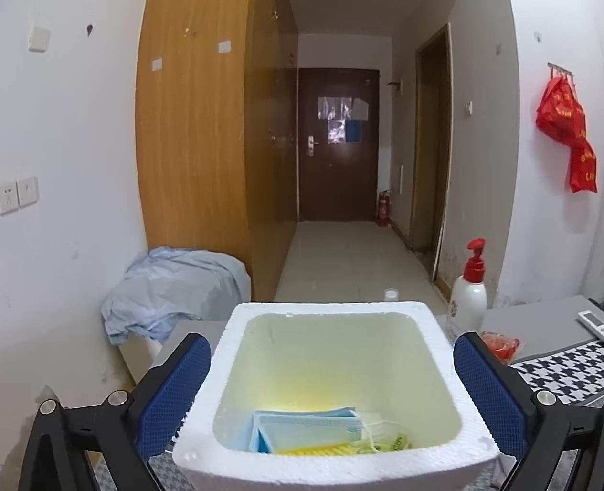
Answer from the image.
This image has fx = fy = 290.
* **measured depth of the open foam box near (329, 394):** 0.9 feet
* **the surface at (304, 227) to the open foam box near (329, 394) straight line:** 11.3 feet
* **the surface at (215, 126) distance from the surface at (167, 432):** 4.4 feet
